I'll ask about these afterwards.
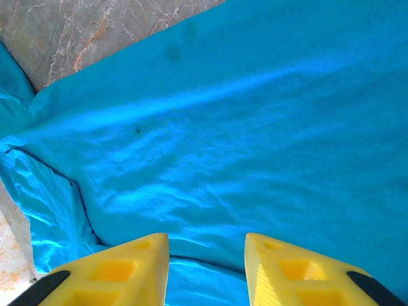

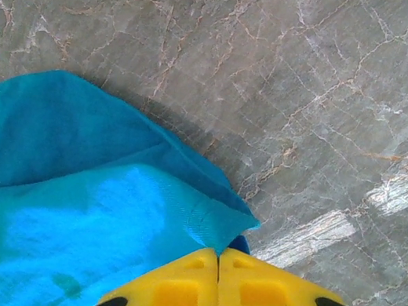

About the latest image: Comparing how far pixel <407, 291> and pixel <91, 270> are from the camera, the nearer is pixel <407, 291>.
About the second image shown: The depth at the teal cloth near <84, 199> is 19 cm.
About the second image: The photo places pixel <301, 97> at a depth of 17 cm.
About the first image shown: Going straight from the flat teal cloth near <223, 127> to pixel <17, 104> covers 29 cm.
